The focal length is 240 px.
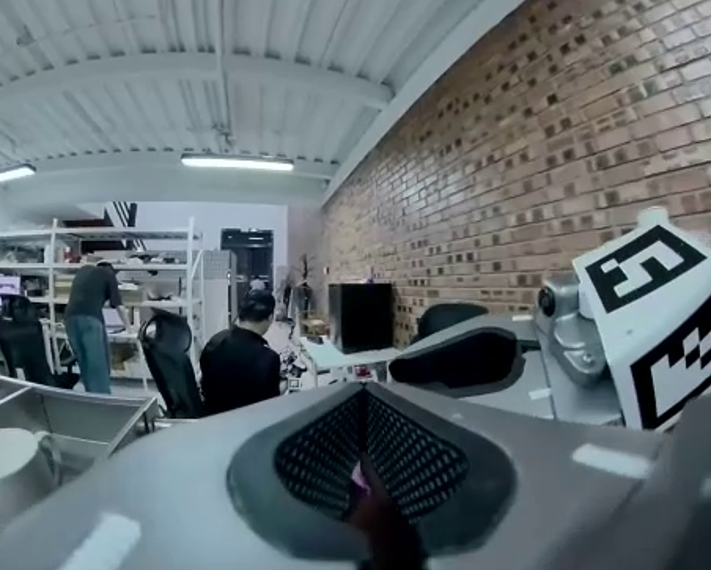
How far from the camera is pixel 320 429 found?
80 millimetres

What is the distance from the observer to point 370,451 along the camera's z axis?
0.098 meters

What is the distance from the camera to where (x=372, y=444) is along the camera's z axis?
0.097m

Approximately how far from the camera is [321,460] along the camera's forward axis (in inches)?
3.26

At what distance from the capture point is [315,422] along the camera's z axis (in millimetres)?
78

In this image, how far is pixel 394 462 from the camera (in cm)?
8.5

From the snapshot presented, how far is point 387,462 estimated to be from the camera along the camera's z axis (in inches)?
3.49

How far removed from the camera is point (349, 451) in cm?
9.6

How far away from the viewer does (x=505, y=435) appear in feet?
0.209
